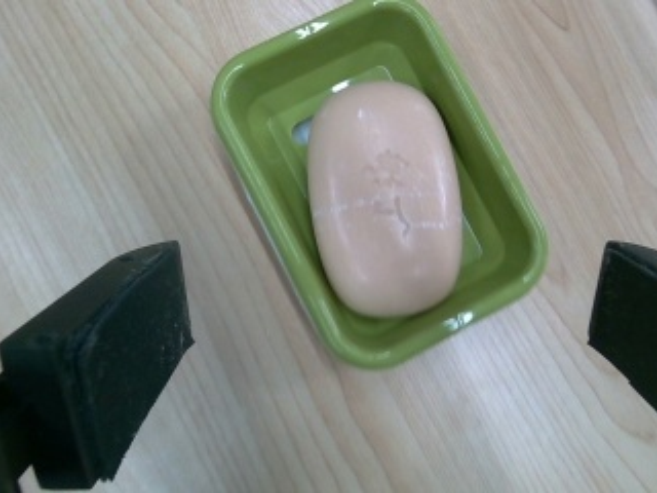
[request] Work out how far the green soap dish at [247, 93] is from point [259, 114]. Tell me briefly.
[reply] Looks like 0.011 meters.
[request] Work out how far point [325, 346] is from point [372, 210]. Tell me briefly.
[reply] Looks like 0.069 meters.
[request] Work out how far point [25, 235] is from point [319, 463]. Tell me briefly.
[reply] Looks like 0.161 meters.
[request] Work out how far point [173, 235] is from point [132, 229]. Tell me briefly.
[reply] Looks like 0.018 meters.
